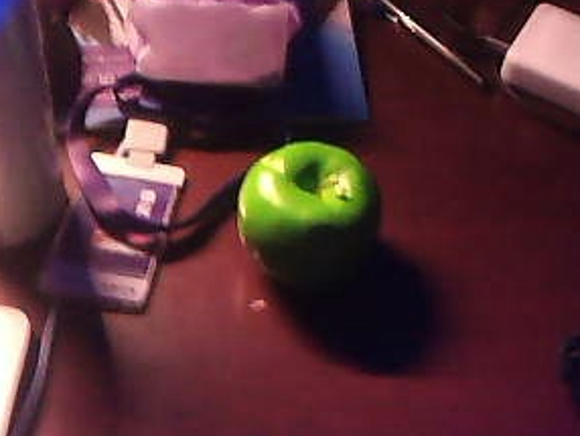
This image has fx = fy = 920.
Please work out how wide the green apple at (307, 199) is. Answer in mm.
78 millimetres

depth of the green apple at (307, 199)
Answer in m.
0.496 metres

